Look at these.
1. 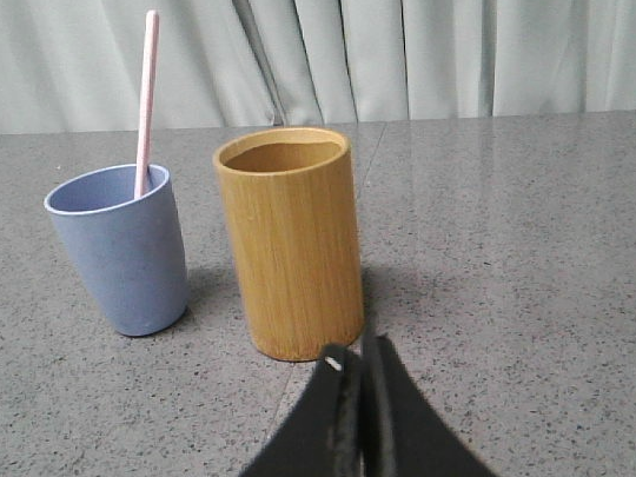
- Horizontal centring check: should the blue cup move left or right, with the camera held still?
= right
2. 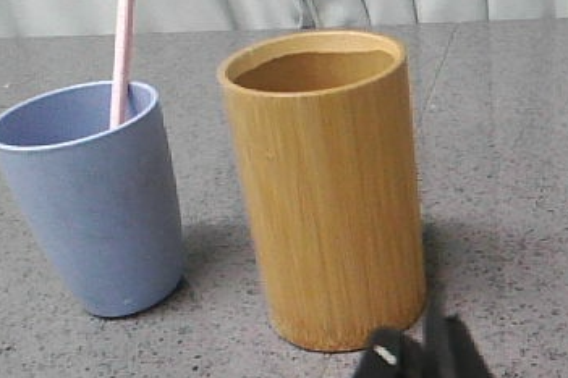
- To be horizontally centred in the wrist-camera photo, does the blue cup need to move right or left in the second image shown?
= right
